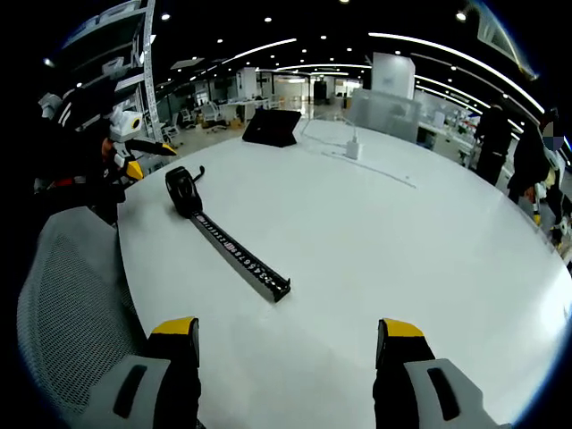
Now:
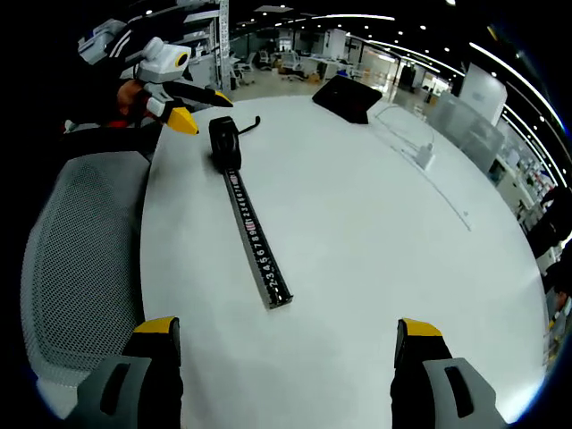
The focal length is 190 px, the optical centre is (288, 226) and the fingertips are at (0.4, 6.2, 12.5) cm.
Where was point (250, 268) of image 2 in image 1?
[243, 278]
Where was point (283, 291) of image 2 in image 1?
[280, 281]
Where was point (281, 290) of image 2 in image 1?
[277, 282]
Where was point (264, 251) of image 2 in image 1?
[249, 260]
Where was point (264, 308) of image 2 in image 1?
[268, 303]
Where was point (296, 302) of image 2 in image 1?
[295, 288]
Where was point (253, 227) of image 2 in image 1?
[232, 246]
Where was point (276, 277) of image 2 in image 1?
[269, 274]
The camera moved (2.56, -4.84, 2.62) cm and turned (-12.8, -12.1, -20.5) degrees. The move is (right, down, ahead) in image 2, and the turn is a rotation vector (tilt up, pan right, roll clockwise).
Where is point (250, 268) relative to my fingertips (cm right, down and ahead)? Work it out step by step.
Same point in image 1: (243, 278)
Lens distortion: small
Corrected for the turn = (243, 278) rotated by (12.8, 12.1, 20.5) degrees = (277, 223)
Disparity in y = 223 - 268 = -45 px
Pixels from centre = 223 - 226 = -3 px
Depth = (focal length * move down - pixels from centre * move ahead) / disparity = (190 * (-4.84) - (-3) * 2.62) / (-45) = (-919.6 - (-7.86)) / (-45) = -911.74 / (-45) = 20.3 cm
Right of the camera ~ -4.2 cm
Down from the camera ~ 4.6 cm
From the fingertips = (right, down, depth) - fingertips = (-4.2, 4.6, 20.3) - (0.4, 6.2, 12.5) = (-4.6, -1.6, 7.8) cm
Would closing now pinch that exact spot? no
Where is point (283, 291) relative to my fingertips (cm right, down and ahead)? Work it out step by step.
Same point in image 1: (280, 281)
Lens distortion: small
Corrected for the turn = (280, 281) rotated by (12.8, 12.1, 20.5) degrees = (308, 239)
Disparity in y = 239 - 291 = -52 px
Pixels from centre = 239 - 226 = 13 px
Depth = (focal length * move down - pixels from centre * move ahead) / disparity = (190 * (-4.84) - 13 * 2.62) / (-52) = (-919.6 - 34.06) / (-52) = -953.66 / (-52) = 18.3 cm
Right of the camera ~ -0.5 cm
Down from the camera ~ 6.5 cm
From the fingertips = (right, down, depth) - fingertips = (-0.5, 6.5, 18.3) - (0.4, 6.2, 12.5) = (-0.9, 0.3, 5.8) cm
Would closing now pinch that exact spot? no
